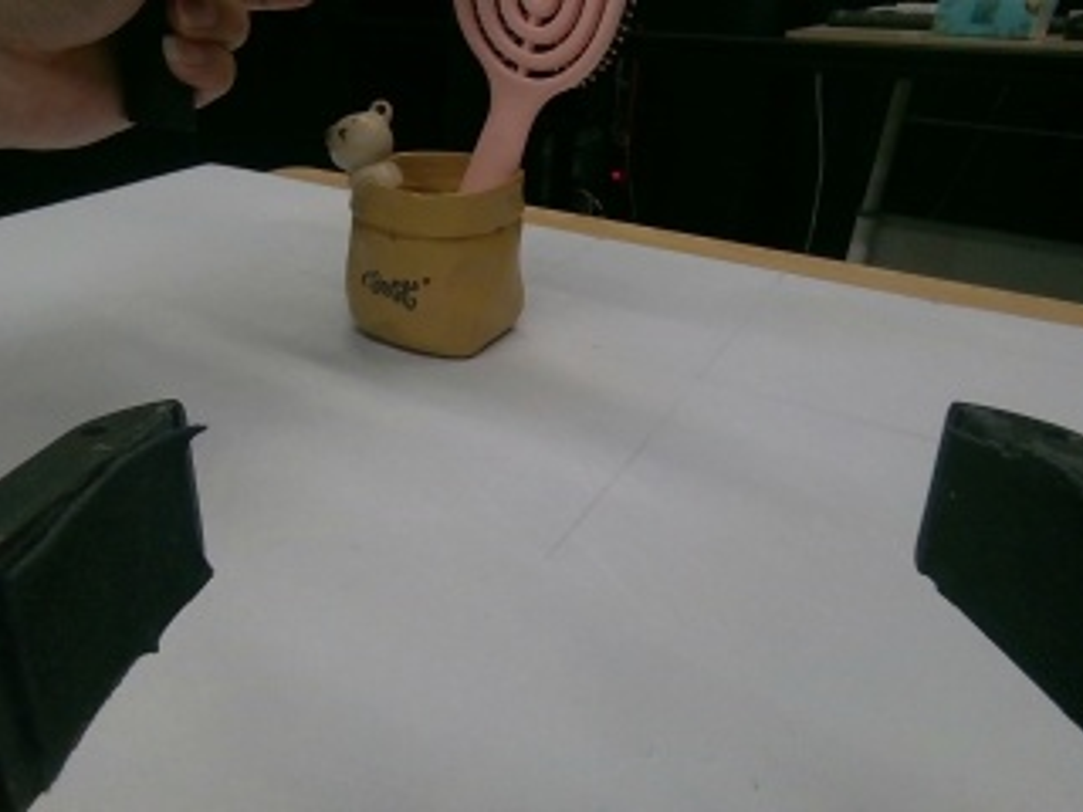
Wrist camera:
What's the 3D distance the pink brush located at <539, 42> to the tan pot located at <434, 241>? 89 mm
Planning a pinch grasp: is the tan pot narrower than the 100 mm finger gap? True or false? true
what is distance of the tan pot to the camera 311 mm
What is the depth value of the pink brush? 292 mm
